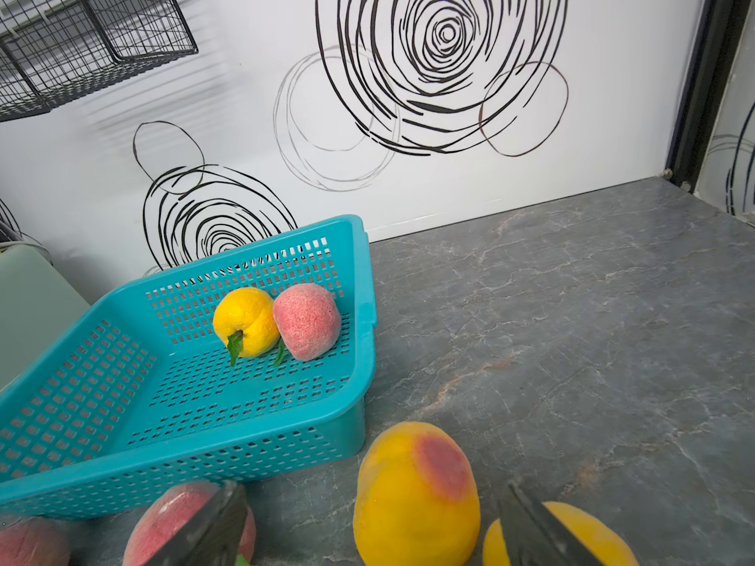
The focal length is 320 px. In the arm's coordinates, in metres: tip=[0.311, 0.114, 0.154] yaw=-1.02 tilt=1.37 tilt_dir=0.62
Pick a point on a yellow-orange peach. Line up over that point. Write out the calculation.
Yellow-orange peach: pixel (415, 494)
Going straight down, the gripper lands at: (441, 555)
Error right in the image ≈ -0.008 m
Error up in the image ≈ 0.021 m
Image right, in the arm's axes = (cos(yaw), sin(yaw)) = (cos(-1.02), sin(-1.02)) = (0.523, -0.852)
Image up, in the arm's axes = (-sin(yaw), cos(yaw)) = (0.852, 0.523)
Move = error right × image right + error up × image up = -0.008 × (0.523, -0.852) + 0.021 × (0.852, 0.523) = (0.014, 0.018) m
New position = tip + move = (0.311, 0.114) + (0.014, 0.018) = (0.325, 0.132) m
Distance to move = √(0.014² + 0.018²) = 0.023 m
Lined up before the move (within 0.02 m)? 0.023 ≥ 0.02, so no
